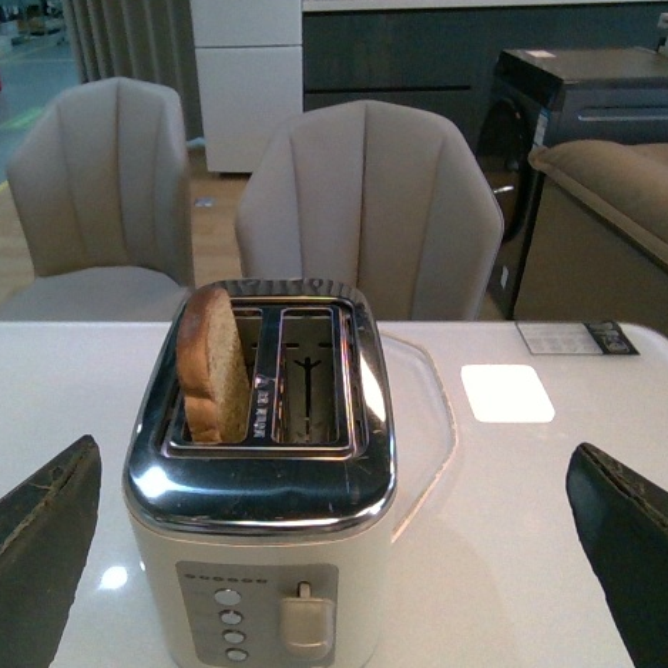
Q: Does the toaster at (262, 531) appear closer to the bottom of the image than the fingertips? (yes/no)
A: Yes.
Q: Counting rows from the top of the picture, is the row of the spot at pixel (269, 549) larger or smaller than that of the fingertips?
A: The row number is larger for the spot at pixel (269, 549).
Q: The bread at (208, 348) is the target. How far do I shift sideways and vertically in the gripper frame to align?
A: Shift 0.054 meters to the left and 0.104 meters down.
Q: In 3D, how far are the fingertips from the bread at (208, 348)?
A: Something like 0.238 meters.
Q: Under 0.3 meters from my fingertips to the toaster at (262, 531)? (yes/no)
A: Yes
